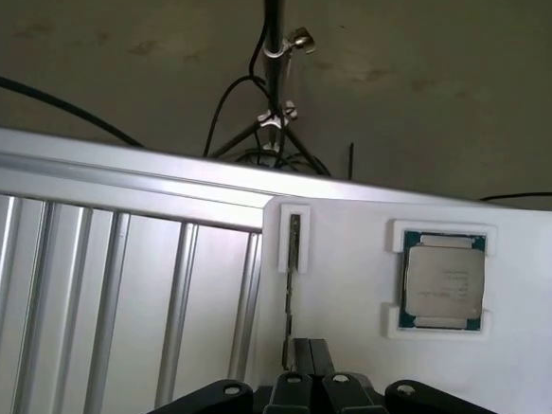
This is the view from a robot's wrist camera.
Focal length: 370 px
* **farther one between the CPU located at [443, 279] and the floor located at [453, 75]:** the floor
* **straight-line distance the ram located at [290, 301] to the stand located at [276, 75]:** 33.2 centimeters
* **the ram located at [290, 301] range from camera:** 20.3 centimeters
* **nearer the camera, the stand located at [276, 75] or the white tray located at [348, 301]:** the white tray
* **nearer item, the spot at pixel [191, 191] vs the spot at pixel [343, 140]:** the spot at pixel [191, 191]
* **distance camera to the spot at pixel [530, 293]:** 21.0 centimeters
